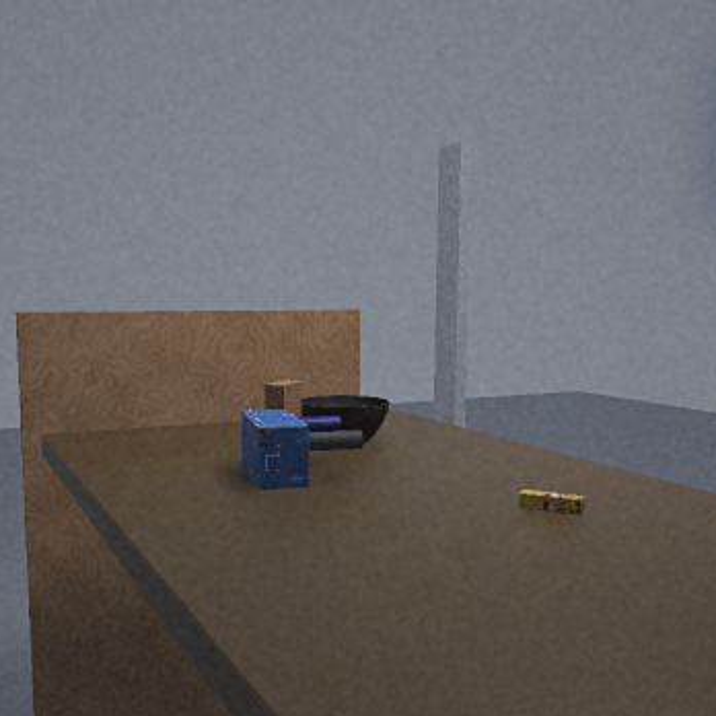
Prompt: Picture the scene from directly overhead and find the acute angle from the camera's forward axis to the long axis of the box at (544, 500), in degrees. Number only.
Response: 64

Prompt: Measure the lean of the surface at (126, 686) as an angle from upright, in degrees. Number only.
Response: 0

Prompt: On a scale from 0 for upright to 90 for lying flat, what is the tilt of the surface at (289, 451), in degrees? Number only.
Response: 0

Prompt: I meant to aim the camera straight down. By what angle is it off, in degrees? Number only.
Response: 85

